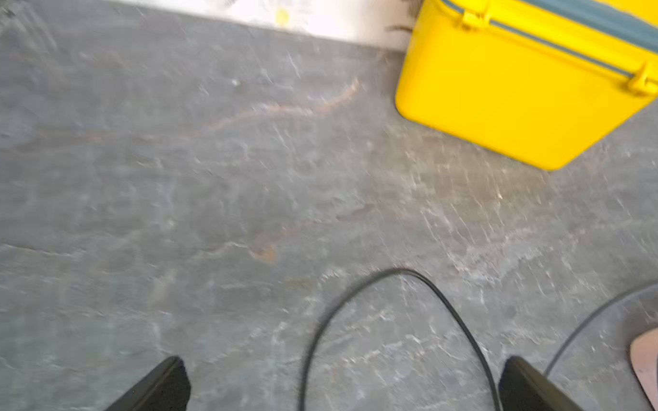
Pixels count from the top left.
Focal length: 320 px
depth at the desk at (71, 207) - 0.25 m
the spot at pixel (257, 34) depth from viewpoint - 0.37 m
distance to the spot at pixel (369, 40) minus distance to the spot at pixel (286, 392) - 0.18 m
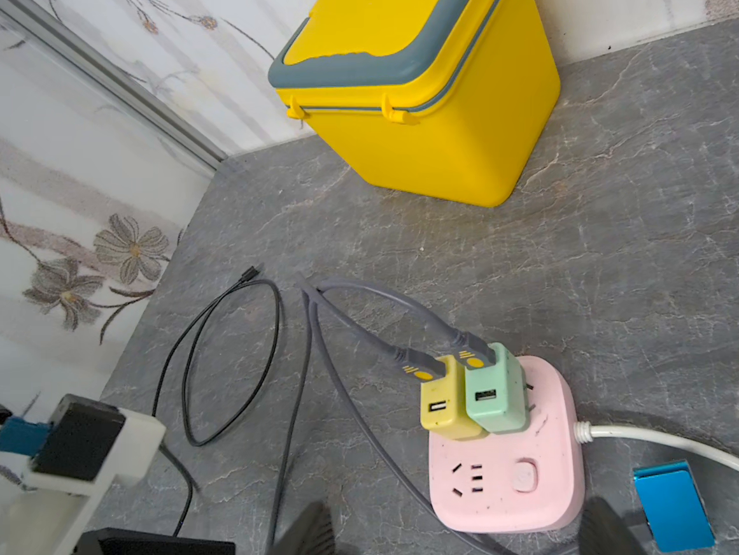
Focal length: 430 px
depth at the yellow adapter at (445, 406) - 0.25 m
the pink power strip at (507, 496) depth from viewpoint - 0.24 m
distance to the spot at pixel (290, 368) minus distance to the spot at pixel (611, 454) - 0.23 m
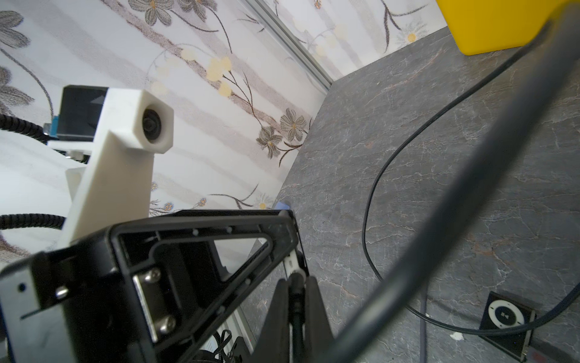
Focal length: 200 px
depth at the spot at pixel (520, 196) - 0.21 m
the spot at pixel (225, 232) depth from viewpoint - 0.10 m
